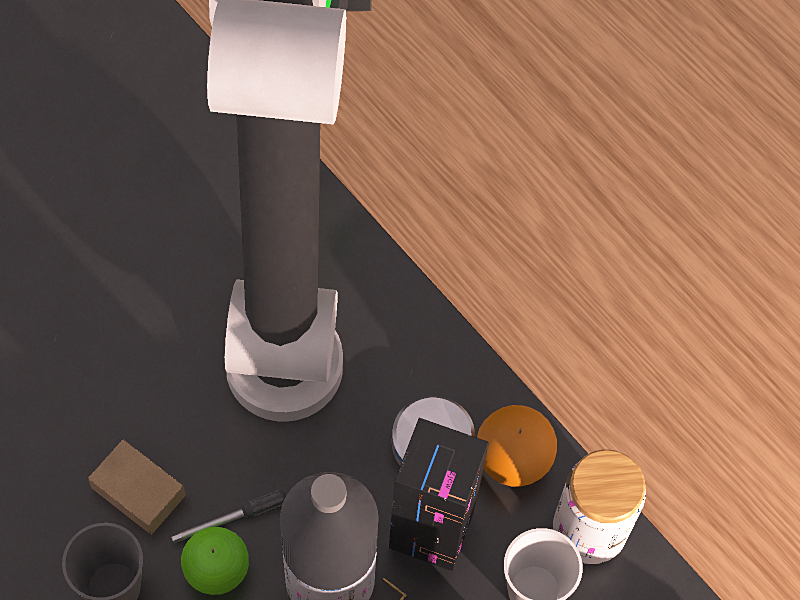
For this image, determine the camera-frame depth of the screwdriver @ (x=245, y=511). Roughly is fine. 1.9 metres
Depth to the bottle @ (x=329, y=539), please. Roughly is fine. 1.6 metres
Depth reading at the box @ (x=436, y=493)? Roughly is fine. 1.7 metres
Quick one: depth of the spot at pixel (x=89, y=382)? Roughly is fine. 1.9 metres
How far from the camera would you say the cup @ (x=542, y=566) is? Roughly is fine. 1.9 metres
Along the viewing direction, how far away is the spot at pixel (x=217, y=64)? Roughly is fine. 1.5 metres
